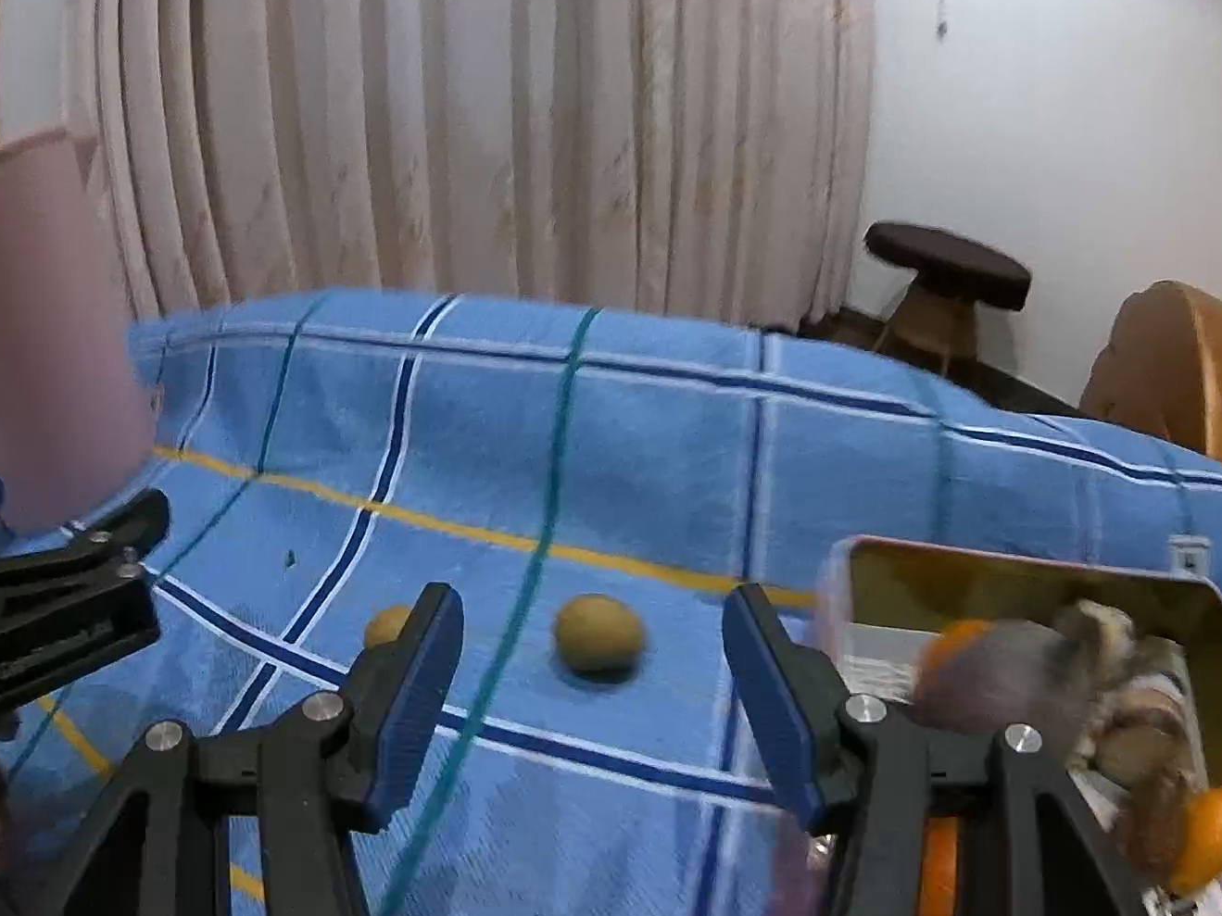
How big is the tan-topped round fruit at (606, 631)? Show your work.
Real size ≈ 2.8 cm
Opposite edges: (554, 636), (643, 629)
Size in the image = √((643 - 554)² + (636 - 629)²) = 89 px
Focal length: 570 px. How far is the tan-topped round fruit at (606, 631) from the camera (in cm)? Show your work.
Distance from the camera = focal length · real size / size in the image = 570 · 2.8 / 89 = 17.9 cm
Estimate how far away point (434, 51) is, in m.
0.85
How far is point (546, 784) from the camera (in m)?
0.14
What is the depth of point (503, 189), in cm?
103.2
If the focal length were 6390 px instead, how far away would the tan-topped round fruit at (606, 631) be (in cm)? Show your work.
Distance from the camera = focal length · real size / size in the image = 6390 · 2.8 / 89 = 201.0 cm
